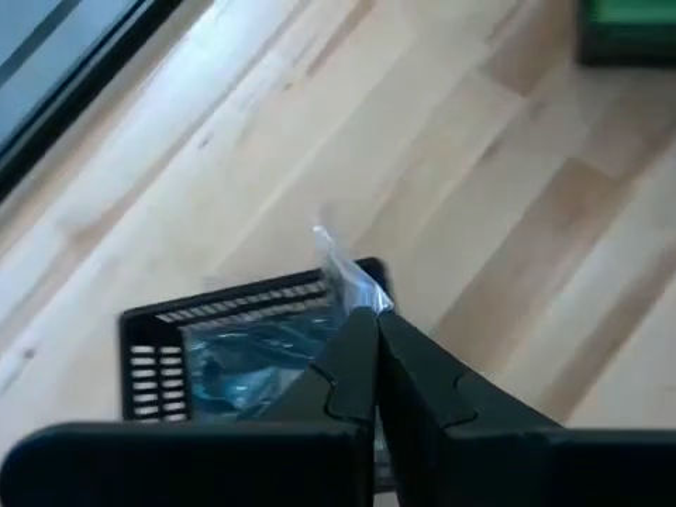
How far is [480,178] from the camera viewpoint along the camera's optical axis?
11.72 inches

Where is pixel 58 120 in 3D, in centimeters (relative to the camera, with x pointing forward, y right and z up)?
(35.4, -22.0, 10.5)

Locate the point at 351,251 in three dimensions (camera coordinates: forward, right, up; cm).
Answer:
(29.9, 0.8, 0.1)

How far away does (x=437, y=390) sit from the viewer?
0.066 m

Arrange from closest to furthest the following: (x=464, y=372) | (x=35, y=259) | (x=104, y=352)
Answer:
(x=464, y=372) < (x=104, y=352) < (x=35, y=259)

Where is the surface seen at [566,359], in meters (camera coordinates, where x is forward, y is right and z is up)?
(0.263, 0.132, -0.061)

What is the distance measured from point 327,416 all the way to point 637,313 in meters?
0.268

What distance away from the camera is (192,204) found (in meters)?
0.326

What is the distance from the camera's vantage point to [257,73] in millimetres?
345

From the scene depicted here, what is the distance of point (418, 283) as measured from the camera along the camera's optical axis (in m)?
0.287

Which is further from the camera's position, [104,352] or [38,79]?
[38,79]

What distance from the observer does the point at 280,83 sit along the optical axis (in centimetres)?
33.9

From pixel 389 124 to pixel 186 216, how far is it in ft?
0.515

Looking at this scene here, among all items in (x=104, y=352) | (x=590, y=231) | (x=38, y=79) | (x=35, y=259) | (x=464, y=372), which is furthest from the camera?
(x=38, y=79)

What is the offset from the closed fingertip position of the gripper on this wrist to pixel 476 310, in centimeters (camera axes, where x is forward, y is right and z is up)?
(16.8, 7.6, -1.5)

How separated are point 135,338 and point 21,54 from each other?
1785 mm

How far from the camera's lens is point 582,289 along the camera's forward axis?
271 mm

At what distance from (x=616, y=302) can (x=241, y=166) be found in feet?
0.839

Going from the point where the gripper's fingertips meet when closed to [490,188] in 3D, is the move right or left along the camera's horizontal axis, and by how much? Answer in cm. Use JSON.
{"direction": "right", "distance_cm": 9.0}

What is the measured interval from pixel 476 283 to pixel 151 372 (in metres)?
0.202

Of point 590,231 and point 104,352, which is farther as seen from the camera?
point 104,352

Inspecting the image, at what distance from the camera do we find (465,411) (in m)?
0.060

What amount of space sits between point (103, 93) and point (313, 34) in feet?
0.575

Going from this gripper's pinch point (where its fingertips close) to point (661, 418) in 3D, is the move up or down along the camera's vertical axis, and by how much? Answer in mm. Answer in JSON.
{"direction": "down", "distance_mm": 70}

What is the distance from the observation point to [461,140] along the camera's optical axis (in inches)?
12.06

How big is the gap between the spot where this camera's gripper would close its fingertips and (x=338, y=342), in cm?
2.6

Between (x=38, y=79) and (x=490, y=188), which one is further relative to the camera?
(x=38, y=79)
